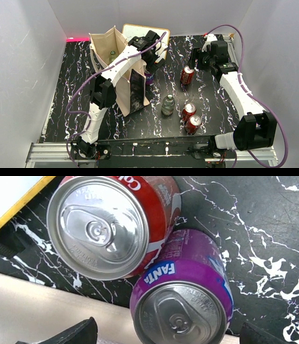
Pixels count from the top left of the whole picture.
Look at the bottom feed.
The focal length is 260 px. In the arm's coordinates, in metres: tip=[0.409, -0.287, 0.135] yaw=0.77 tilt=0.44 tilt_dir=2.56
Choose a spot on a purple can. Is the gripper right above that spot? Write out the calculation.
Purple can: pixel (181, 309)
Going straight down, the gripper lands at: (166, 324)
Offset right in the image ≈ 0.008 m
Offset up in the image ≈ 0.011 m
Image right, in the arm's axes = (cos(yaw), sin(yaw)) = (cos(0.77), sin(0.77)) = (0.718, 0.696)
Image up, in the arm's axes = (-sin(yaw), cos(yaw)) = (-0.696, 0.718)
Move = offset right × image right + offset up × image up = 0.008 × (0.718, 0.696) + 0.011 × (-0.696, 0.718) = (-0.002, 0.013) m
New position = tip + move = (0.409, -0.287) + (-0.002, 0.013) = (0.407, -0.274) m
Length of the move = √((-0.002)² + 0.013²) = 0.013 m
Lined up (within 0.02 m)? 0.013 < 0.02, so yes
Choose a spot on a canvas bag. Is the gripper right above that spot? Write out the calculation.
Canvas bag: pixel (24, 309)
Going straight down, the gripper lands at: (166, 324)
Offset right in the image ≈ -0.157 m
Offset up in the image ≈ -0.047 m (measured parallel to the ground, though from here the point appears above the landing spot)
Image right, in the arm's axes = (cos(yaw), sin(yaw)) = (cos(0.77), sin(0.77)) = (0.718, 0.696)
Image up, in the arm's axes = (-sin(yaw), cos(yaw)) = (-0.696, 0.718)
Move = offset right × image right + offset up × image up = -0.157 × (0.718, 0.696) + (-0.047) × (-0.696, 0.718) = (-0.080, -0.143) m
New position = tip + move = (0.409, -0.287) + (-0.080, -0.143) = (0.329, -0.430) m
Length of the move = √((-0.080)² + (-0.143)²) = 0.164 m
Lined up (within 0.02 m)? 0.164 ≥ 0.02, so no
